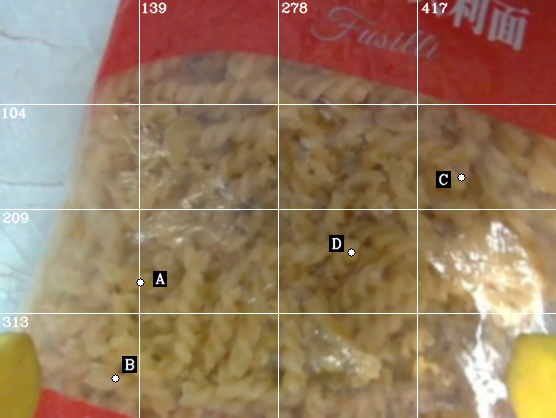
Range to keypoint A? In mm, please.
Keypoint A sits 137 mm from the camera.
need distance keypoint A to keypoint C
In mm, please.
Measured point to point, keypoint A and keypoint C are 90 mm apart.
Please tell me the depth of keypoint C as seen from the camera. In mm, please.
Keypoint C lies at roughly 126 mm from the camera.
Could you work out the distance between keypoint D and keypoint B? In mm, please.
Keypoint B lies at a distance from keypoint D of about 73 mm.
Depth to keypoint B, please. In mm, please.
From the lens, keypoint B is about 136 mm away.
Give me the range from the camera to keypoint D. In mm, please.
The depth of keypoint D is 133 mm.
